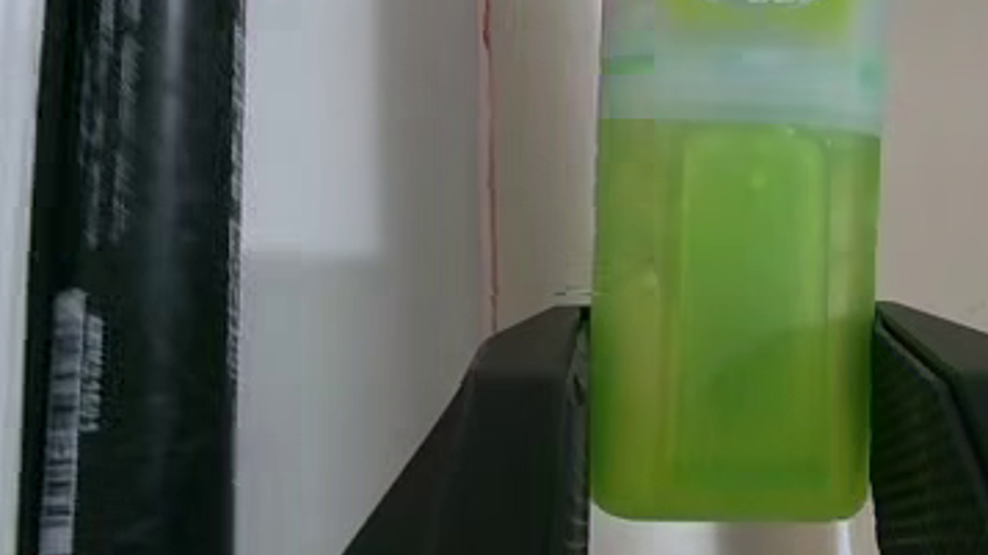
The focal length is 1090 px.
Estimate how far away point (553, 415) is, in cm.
7.7
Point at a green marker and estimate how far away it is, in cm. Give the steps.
Pixel: (738, 84)
Edge pixels: (603, 49), (884, 59)
Size in pixels = √((884 - 603)² + (59 - 49)²) = 281 px
Real size ≈ 2.5 cm
Depth = focal length · real size / size in pixels = 1090 · 2.5 / 281 = 9.7 cm
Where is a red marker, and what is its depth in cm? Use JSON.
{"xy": [147, 142], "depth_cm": 11.9}
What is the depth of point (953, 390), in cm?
7.8
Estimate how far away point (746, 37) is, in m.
0.09
